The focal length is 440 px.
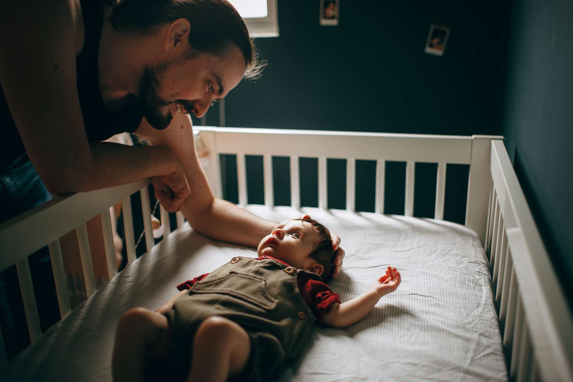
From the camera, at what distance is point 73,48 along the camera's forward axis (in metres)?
0.90

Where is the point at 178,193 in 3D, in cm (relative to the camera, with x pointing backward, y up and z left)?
(-135, -1, 33)

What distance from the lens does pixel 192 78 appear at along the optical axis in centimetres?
108

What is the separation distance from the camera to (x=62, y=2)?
863 mm

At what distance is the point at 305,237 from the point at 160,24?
0.62 meters

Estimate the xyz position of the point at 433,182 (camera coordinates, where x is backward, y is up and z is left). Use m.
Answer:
(-2.19, 0.04, -0.73)

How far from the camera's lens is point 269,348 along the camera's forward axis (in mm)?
877

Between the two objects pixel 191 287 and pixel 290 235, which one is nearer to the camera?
pixel 191 287

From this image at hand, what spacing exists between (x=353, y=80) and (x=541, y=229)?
1294 mm

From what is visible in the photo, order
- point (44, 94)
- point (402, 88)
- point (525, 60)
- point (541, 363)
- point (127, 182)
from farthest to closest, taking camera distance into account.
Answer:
point (402, 88) > point (525, 60) > point (127, 182) > point (44, 94) > point (541, 363)

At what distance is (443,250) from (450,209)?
848 millimetres

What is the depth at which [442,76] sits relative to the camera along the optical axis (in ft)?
6.66

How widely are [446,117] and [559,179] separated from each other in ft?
4.02

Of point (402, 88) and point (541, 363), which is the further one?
point (402, 88)

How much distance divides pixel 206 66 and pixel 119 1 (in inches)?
9.5

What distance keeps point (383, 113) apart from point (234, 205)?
1.00 m

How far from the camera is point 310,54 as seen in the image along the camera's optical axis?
2.19 meters

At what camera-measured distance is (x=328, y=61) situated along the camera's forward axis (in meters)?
2.17

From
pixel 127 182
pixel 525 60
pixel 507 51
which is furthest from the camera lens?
pixel 507 51

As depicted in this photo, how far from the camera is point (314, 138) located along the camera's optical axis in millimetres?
1711

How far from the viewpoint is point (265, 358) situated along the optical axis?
2.86ft

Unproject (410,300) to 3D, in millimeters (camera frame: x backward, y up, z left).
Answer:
(-1135, -279, -318)

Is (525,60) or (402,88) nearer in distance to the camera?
(525,60)
